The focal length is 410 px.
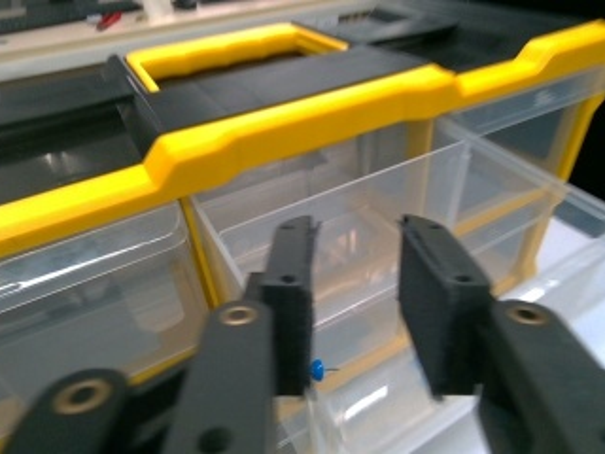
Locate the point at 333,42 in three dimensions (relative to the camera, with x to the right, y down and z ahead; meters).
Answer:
(0.018, -0.105, 0.232)

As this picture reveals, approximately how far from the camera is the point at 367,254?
18.9cm

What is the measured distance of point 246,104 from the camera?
164 mm

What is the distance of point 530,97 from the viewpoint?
0.20m

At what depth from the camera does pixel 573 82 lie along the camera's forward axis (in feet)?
0.71

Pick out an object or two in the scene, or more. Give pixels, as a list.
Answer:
- drawer [518, 203]

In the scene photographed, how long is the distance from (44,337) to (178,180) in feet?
0.27

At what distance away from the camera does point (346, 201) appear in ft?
0.53

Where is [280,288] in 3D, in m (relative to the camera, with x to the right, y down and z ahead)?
(-0.004, 0.012, 0.081)

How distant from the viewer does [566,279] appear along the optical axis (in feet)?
0.36

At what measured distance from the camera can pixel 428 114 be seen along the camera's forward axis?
7.10 inches

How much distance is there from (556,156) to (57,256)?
286 millimetres

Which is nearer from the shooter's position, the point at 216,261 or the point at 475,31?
the point at 216,261

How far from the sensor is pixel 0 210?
0.422 ft

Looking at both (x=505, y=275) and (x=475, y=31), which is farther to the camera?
(x=505, y=275)

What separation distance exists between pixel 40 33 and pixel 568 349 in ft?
4.90

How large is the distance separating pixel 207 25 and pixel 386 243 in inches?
46.20

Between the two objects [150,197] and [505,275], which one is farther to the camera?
[505,275]
